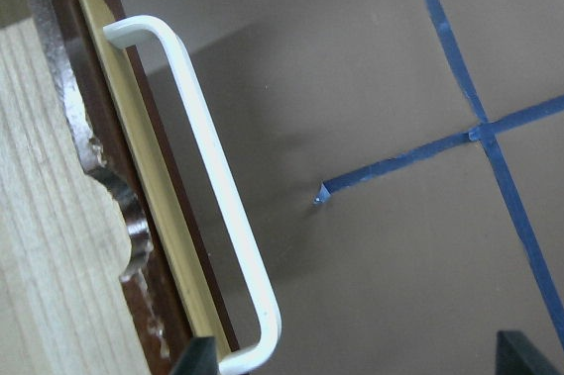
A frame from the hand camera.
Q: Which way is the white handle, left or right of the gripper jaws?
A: Left.
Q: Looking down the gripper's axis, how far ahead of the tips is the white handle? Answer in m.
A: 0.06 m.
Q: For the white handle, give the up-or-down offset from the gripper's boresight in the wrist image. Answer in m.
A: Up: 0.12 m.
